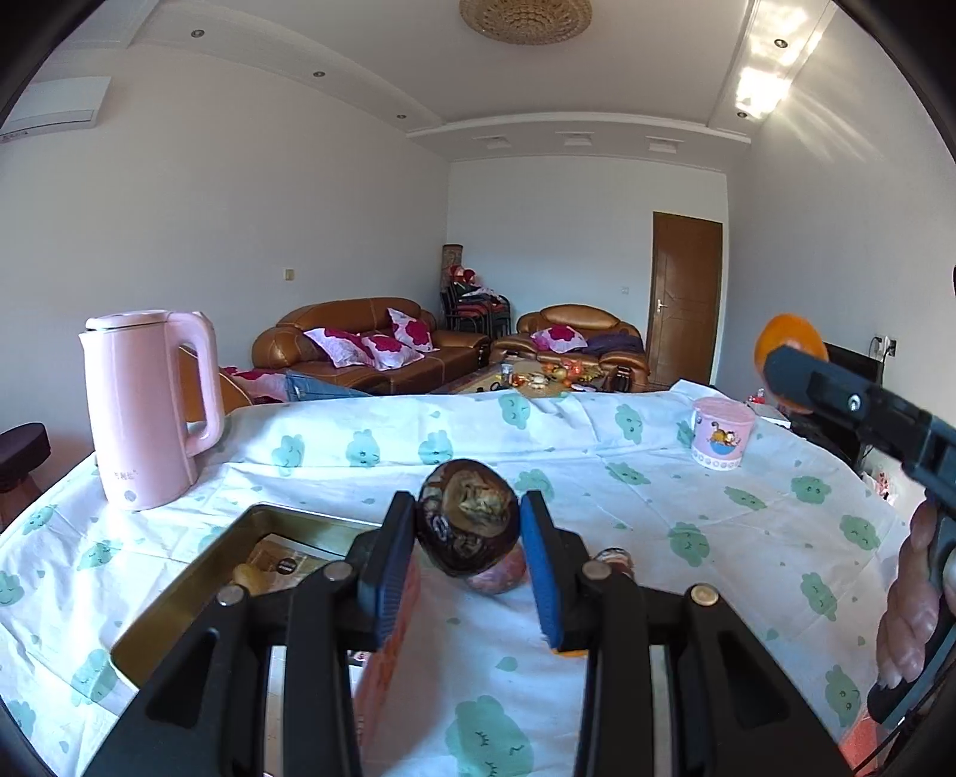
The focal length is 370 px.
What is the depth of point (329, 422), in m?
0.451
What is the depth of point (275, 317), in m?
2.410
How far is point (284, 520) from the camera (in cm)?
27.7
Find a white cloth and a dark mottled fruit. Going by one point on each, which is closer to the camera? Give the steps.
White cloth: pixel (615, 473), depth ≈ 43.9 cm
Dark mottled fruit: pixel (466, 516), depth ≈ 11.0 cm
Comparison: 11.0 < 43.9
Answer: dark mottled fruit
